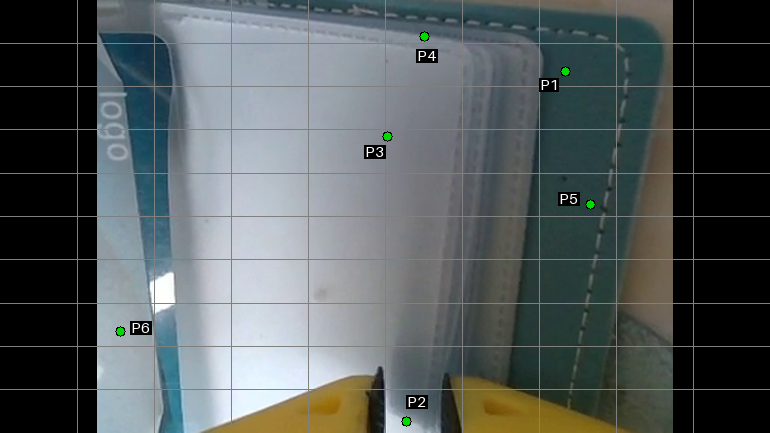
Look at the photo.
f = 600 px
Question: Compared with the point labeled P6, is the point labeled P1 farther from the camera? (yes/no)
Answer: No

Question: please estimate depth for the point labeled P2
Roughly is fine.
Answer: About 10 cm

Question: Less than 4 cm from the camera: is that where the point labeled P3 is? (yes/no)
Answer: No

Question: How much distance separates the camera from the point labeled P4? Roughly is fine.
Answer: About 8 cm

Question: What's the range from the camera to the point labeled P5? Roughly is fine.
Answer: About 8 cm

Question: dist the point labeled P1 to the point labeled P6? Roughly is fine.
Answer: About 9 cm

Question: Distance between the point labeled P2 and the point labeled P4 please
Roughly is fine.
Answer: About 6 cm

